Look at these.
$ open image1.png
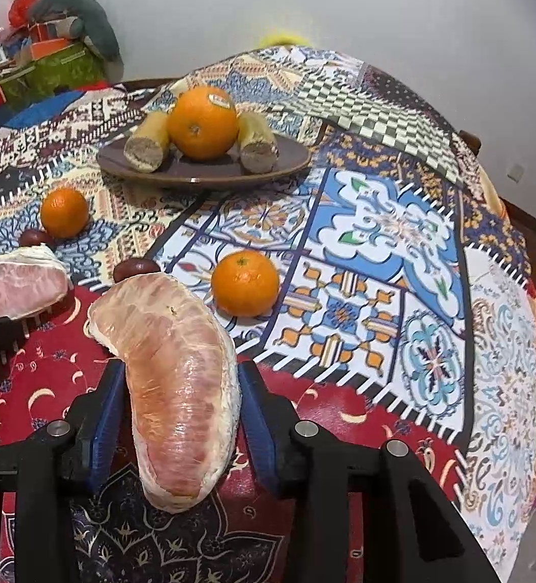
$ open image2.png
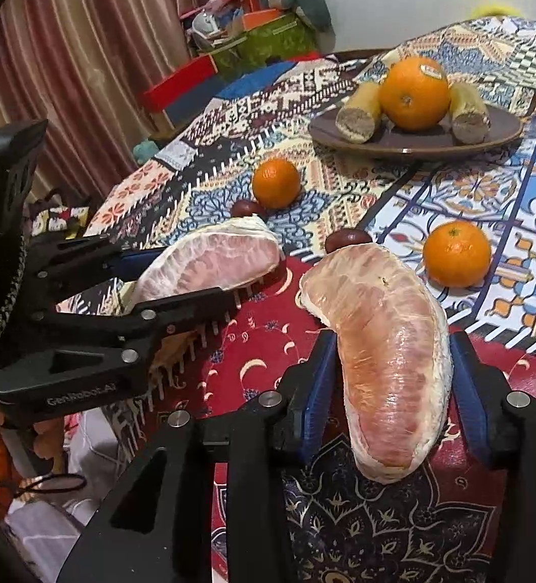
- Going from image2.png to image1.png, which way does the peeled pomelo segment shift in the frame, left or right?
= left
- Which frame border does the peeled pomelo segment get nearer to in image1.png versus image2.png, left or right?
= left
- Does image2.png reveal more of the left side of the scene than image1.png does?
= yes
